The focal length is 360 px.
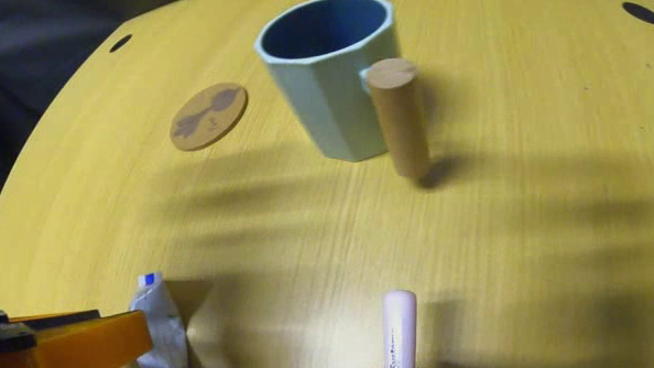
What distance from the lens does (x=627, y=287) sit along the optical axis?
13.7 cm

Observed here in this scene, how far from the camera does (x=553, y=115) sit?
0.210 meters

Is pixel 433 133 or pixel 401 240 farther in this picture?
pixel 433 133

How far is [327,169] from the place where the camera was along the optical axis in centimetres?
24.2

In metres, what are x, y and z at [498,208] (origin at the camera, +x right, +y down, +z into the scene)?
(0.100, 0.015, 0.189)

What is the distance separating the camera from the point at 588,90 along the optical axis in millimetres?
212

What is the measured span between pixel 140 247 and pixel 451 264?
242 millimetres

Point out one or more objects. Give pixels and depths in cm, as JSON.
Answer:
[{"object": "wooden peg handle", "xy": [399, 116], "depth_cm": 14.9}, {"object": "white toothbrush", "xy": [399, 331], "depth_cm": 11.9}, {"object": "pale green cup", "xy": [328, 83], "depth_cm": 17.2}, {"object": "round brown coaster", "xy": [208, 116], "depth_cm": 31.2}]

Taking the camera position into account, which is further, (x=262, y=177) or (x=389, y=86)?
(x=262, y=177)

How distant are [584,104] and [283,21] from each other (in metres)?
0.220

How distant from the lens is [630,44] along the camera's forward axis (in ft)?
0.740

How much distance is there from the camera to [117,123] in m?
0.375

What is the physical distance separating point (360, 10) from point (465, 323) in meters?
0.215

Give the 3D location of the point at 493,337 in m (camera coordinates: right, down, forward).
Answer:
(0.085, 0.090, 0.152)

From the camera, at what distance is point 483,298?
6.50 inches

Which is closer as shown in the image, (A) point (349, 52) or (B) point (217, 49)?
(A) point (349, 52)

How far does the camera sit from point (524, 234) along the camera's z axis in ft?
0.576

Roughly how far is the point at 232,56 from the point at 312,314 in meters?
0.315
